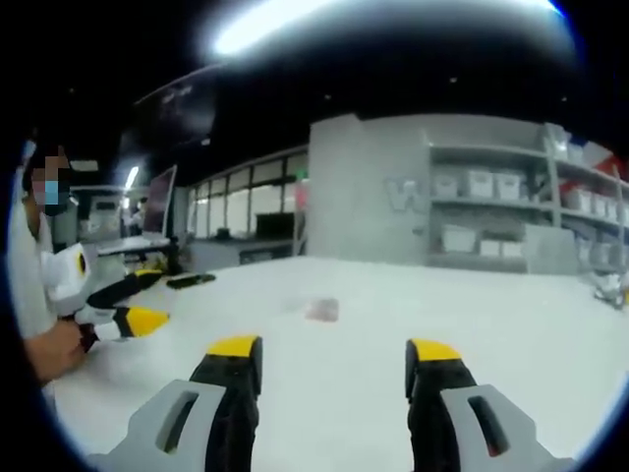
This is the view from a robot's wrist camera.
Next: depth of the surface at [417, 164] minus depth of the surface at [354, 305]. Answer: About 1.959 metres further away.
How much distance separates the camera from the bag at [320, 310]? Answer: About 0.396 metres from the camera.
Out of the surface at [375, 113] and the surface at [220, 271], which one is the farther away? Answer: It would be the surface at [375, 113].
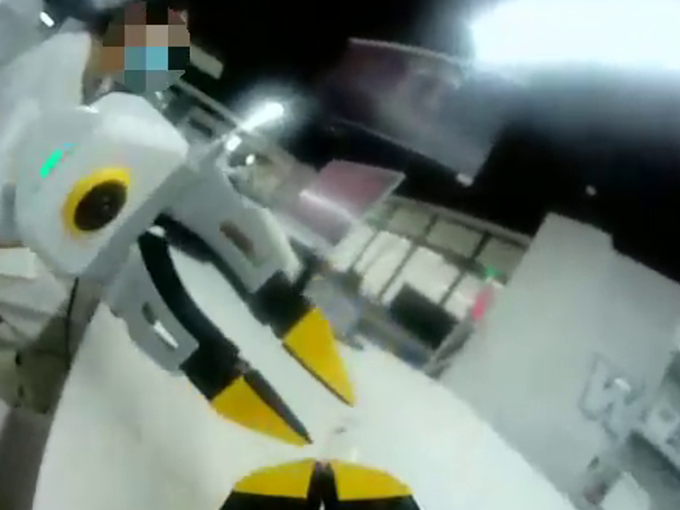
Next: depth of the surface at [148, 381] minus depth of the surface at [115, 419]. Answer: About 0.048 metres further away.
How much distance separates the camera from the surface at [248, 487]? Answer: About 0.073 metres from the camera.
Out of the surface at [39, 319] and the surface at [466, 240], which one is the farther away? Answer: It would be the surface at [466, 240].
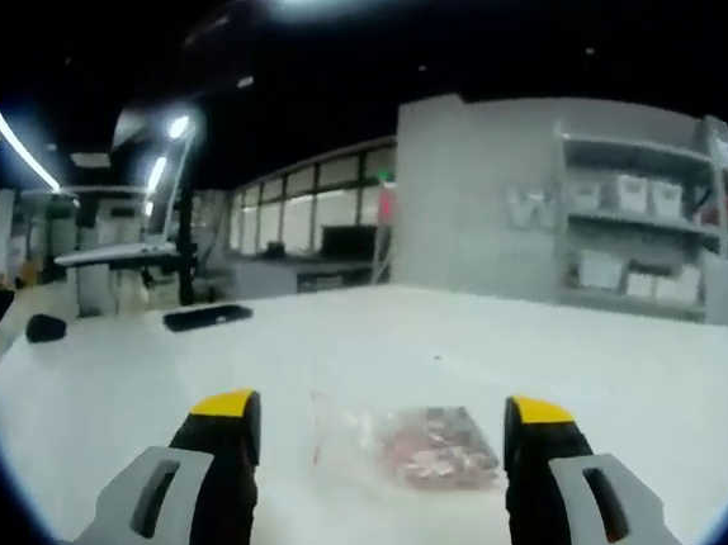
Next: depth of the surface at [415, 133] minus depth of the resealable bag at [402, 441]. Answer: About 2.434 metres further away.
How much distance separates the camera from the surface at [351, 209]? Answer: About 3.972 metres from the camera.
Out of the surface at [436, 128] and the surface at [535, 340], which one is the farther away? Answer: It would be the surface at [436, 128].
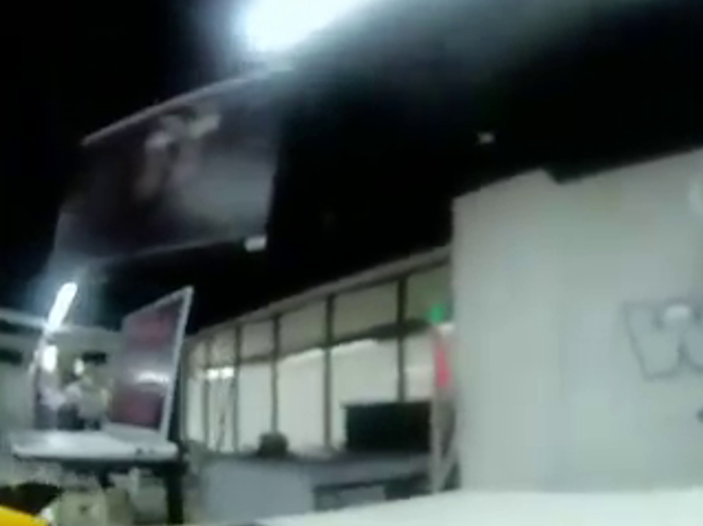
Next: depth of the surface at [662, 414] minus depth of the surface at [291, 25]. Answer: About 0.346 metres further away.
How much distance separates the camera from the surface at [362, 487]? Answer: About 2.382 metres from the camera.
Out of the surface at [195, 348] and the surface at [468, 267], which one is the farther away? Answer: It would be the surface at [195, 348].
